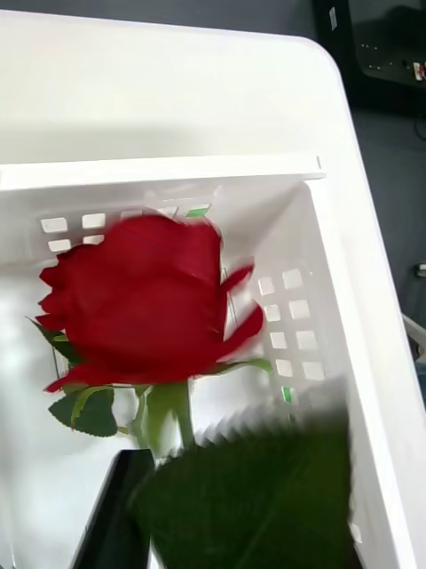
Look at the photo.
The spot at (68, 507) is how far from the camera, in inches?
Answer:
That's 10.4 in.
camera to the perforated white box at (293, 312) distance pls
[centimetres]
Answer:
That's 29.2 cm.
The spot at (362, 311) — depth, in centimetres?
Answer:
I'd say 38.8 cm.
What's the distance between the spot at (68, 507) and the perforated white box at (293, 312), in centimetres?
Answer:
~23.2 cm
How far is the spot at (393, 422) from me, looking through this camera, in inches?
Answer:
Maybe 15.0 in.
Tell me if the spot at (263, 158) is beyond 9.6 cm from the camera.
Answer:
yep
